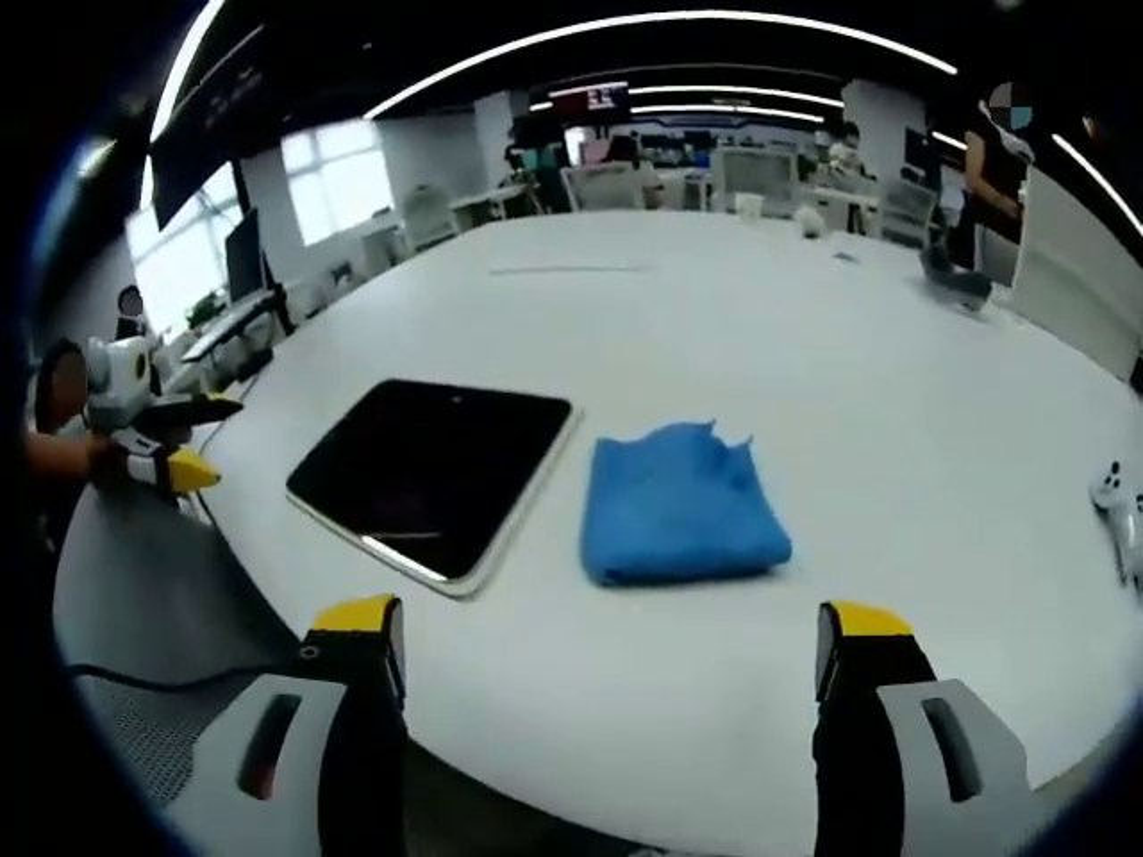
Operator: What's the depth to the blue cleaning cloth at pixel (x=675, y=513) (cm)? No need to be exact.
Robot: Around 18 centimetres
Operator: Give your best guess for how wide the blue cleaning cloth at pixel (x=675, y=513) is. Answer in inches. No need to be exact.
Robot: Around 4 inches
